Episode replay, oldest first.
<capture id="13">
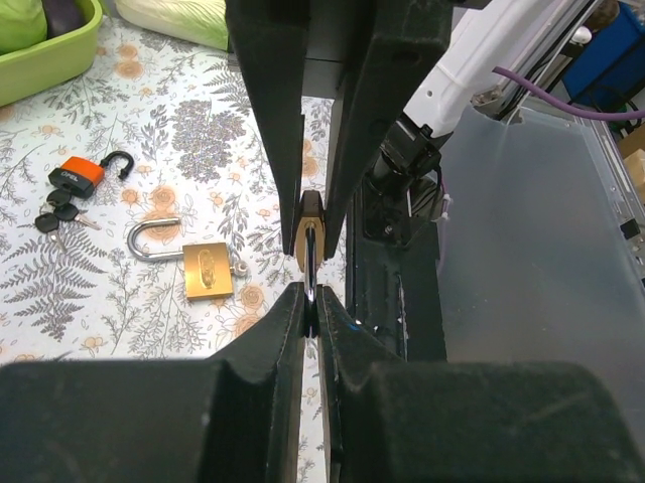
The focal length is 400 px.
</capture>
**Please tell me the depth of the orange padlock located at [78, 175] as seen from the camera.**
45.4cm

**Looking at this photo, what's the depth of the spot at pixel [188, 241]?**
47.6cm

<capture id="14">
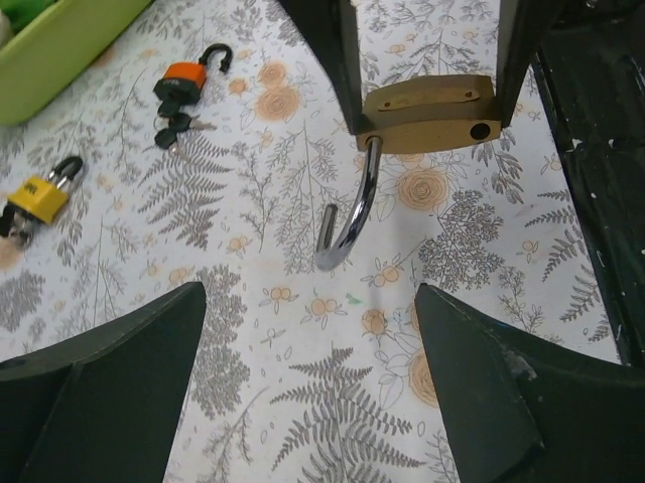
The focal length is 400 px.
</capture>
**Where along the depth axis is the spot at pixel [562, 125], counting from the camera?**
32.0cm

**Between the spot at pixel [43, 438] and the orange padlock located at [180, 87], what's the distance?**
40.0cm

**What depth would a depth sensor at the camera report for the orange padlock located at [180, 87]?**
40.0cm

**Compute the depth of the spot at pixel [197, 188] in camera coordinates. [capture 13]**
51.5cm

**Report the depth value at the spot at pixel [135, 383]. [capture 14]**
9.4cm

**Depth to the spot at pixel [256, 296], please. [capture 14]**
32.0cm

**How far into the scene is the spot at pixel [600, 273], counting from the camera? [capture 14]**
27.3cm

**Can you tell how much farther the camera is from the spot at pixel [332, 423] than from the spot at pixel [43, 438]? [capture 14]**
20.9cm

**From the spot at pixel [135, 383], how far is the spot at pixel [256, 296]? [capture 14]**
22.6cm

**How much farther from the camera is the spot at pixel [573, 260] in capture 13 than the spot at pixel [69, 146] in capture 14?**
19.2cm

